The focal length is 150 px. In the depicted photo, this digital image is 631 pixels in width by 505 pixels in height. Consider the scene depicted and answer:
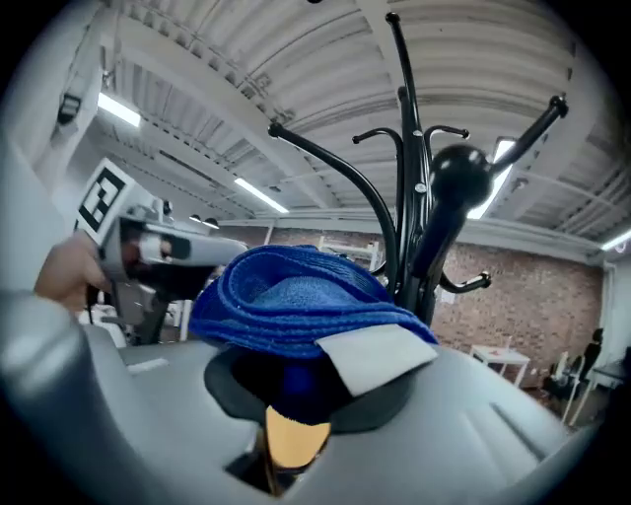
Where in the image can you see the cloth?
[296, 297]

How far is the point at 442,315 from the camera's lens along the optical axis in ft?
5.530

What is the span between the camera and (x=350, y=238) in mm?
2834

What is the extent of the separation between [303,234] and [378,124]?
2.649 metres

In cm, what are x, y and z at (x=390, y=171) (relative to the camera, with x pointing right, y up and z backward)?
(102.8, 106.7, -175.8)

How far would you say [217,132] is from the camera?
5.384 feet

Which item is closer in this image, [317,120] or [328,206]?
[317,120]

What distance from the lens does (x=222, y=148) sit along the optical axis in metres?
1.989

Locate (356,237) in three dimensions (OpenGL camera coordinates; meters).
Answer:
(0.791, 0.245, -2.778)

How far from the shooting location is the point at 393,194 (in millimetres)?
2227

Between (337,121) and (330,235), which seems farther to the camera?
(330,235)

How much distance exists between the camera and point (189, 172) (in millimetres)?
2406

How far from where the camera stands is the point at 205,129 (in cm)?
157.8

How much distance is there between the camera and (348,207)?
310.9 centimetres

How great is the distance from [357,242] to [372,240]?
0.277m

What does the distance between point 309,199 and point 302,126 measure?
5.908ft

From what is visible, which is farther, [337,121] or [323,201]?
[323,201]

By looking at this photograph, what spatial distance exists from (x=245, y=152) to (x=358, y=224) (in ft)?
7.764
